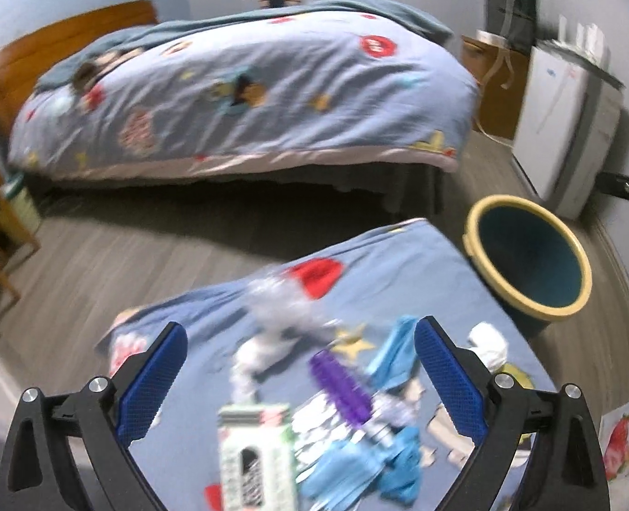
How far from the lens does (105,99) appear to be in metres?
0.608

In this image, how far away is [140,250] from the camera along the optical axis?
75.6 centimetres

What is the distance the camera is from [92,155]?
0.709 m

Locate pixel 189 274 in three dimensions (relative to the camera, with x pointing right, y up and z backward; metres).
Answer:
(-0.324, -0.053, -0.692)

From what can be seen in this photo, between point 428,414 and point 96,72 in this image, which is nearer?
point 428,414

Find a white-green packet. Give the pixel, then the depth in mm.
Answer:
(256,461), 212 mm

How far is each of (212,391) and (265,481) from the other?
12.2 centimetres

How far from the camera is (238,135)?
57.9cm

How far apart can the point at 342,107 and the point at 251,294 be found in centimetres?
39.2

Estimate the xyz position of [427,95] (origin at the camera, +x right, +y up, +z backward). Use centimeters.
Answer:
(19.0, 26.1, -39.2)

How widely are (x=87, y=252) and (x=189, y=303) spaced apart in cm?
75.4

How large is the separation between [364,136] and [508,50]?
3.903ft

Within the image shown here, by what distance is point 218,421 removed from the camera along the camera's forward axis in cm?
25.8

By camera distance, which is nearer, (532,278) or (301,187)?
(532,278)

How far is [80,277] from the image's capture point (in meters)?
0.691

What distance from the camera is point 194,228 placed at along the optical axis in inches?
31.70

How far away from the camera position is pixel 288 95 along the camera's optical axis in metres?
0.513

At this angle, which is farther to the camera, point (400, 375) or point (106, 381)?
point (400, 375)
